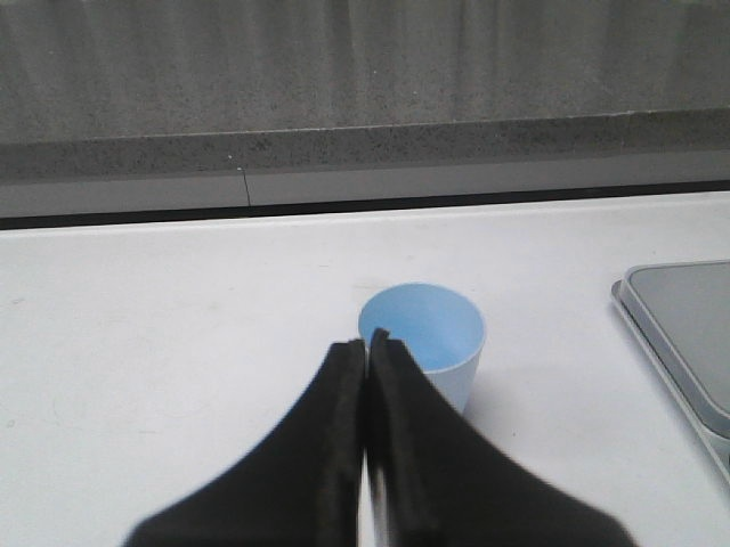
- need distance the spot at <437, 88> to the spot at <617, 336>
Report lengths in inches.
- approx. 12.4 inches
- Distance from the spot at <58, 329> to the spot at <499, 356>? Report lengths in inches.
- approx. 13.6 inches
- Which is more close to camera, the spot at <302, 192> or the spot at <230, 505>?
- the spot at <230, 505>
- Tell me how far into the scene the spot at <460, 495> sits, measured from the camera. Report lengths in inches.
- approx. 2.5 inches
- How far back is the spot at <437, 88> relative to the spot at <499, 356>, as seen by the camera? Report lengths in inches.
- approx. 7.3 inches
- what is distance of the spot at <58, 329> to the camera
Report lengths in inches.
- approx. 17.7 inches
